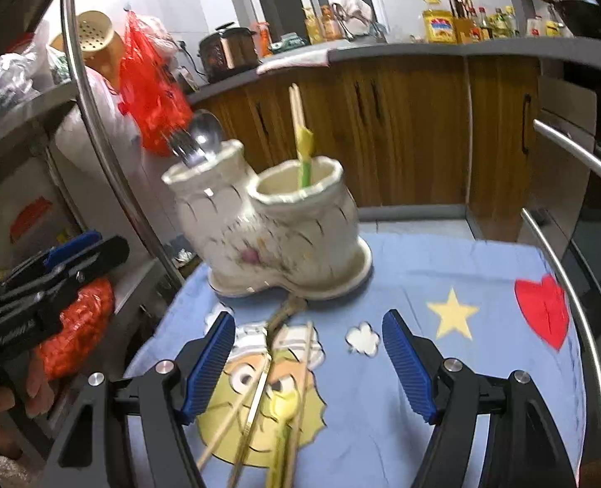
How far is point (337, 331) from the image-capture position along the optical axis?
22.0 cm

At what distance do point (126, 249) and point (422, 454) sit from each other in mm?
236

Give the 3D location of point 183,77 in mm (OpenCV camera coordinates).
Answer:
(-546, -773, 911)

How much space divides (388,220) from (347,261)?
1.018 metres

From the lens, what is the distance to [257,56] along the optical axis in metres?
0.993

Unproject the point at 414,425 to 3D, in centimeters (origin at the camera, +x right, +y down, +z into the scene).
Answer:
(8.0, 12.7, 13.3)

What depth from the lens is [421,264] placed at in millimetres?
245

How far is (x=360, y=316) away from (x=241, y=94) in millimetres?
1033

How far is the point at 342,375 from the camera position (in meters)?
0.184

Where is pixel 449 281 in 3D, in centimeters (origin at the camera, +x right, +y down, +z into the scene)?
(14.6, 3.6, 21.9)

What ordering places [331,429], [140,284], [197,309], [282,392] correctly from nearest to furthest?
[331,429] < [282,392] < [197,309] < [140,284]

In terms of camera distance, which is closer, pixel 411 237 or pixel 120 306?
pixel 411 237

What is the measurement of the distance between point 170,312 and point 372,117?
93.6 centimetres

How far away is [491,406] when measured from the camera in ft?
0.170

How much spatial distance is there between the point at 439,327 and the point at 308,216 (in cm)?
14.7

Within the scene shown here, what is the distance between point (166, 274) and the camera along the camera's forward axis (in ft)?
1.748

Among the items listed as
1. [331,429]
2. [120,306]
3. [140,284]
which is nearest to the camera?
[331,429]

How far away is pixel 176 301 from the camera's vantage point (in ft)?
0.964

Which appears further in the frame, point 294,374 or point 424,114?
point 424,114

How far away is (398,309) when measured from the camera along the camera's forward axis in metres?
0.217

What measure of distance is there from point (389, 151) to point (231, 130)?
2.279 ft

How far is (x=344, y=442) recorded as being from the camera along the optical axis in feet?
0.455

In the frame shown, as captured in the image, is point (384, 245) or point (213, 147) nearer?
point (213, 147)
